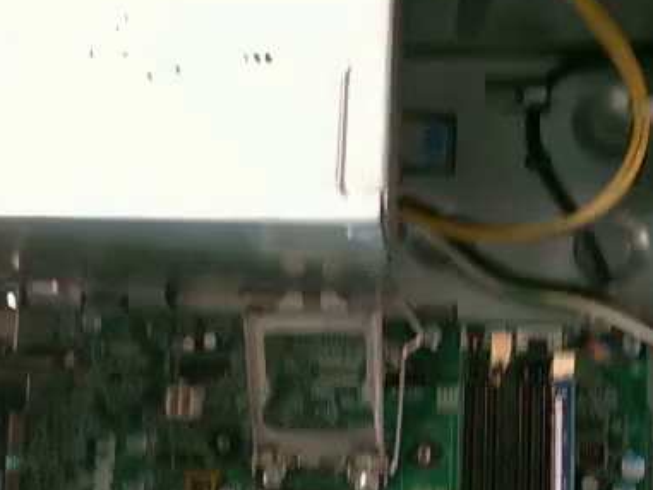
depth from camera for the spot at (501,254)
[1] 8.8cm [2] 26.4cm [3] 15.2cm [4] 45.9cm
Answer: 2
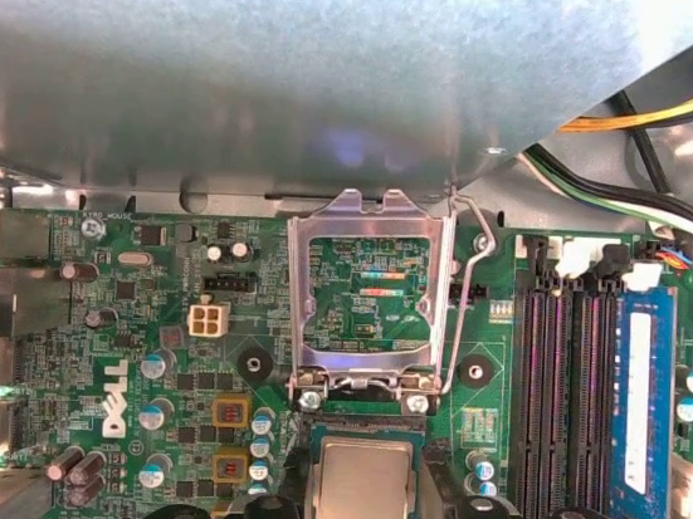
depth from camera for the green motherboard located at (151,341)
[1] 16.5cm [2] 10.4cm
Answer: 1
